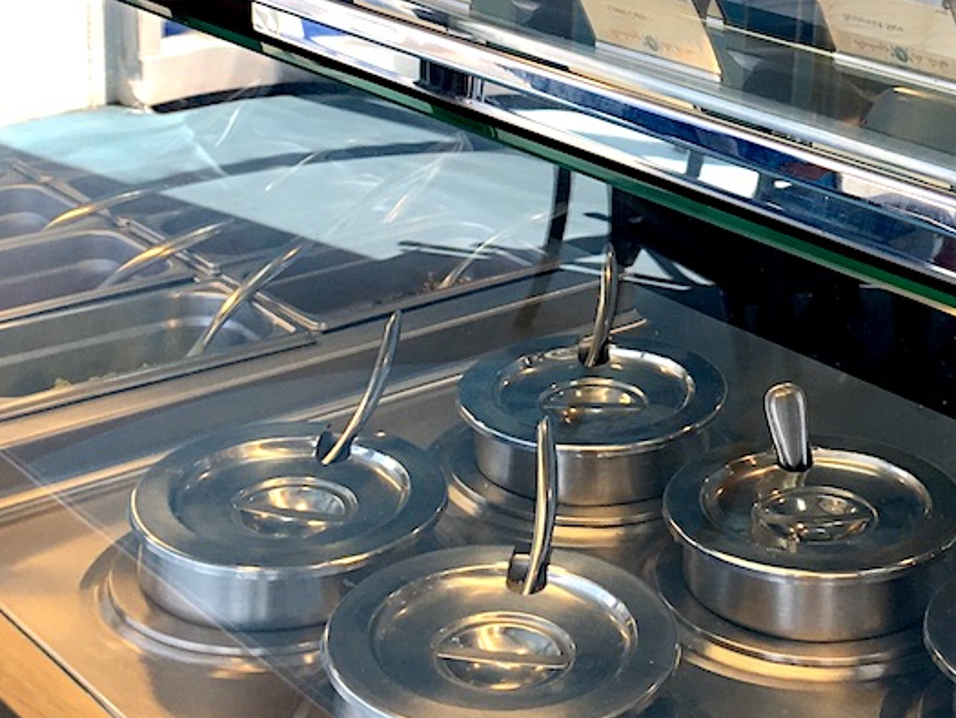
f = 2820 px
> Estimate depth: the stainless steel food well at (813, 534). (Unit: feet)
5.7
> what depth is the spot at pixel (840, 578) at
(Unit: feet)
5.6
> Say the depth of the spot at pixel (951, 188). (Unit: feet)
4.3
